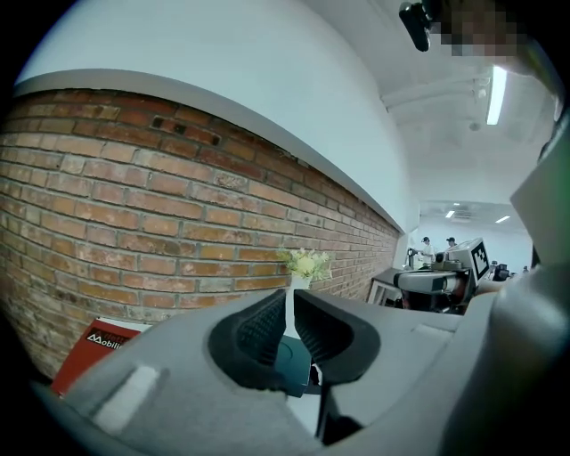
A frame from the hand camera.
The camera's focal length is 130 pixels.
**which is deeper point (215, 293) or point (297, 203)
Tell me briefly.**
Point (297, 203) is farther.

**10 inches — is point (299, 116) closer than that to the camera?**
no

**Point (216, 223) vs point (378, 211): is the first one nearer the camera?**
yes

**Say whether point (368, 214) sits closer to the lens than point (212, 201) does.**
no

